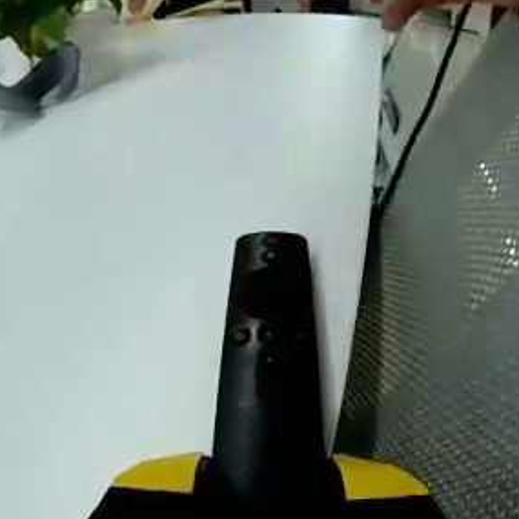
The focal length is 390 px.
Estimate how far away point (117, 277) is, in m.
0.196
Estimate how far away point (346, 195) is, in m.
0.246
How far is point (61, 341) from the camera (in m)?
0.164
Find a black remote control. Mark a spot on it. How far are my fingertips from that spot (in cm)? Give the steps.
Where the fingertips would meet: pixel (265, 412), depth ≈ 12.4 cm
Black remote control: pixel (266, 470), depth ≈ 10.1 cm
Forward = object depth - fingertip depth = 10.1 - 12.4 = -2.3 cm
Right of the fingertips ≈ 0.1 cm
Down from the fingertips ≈ 1.0 cm
Total distance = √(forward² + right² + down²) = √((-2.3)² + 0.1² + 1.0²) = 2.5 cm
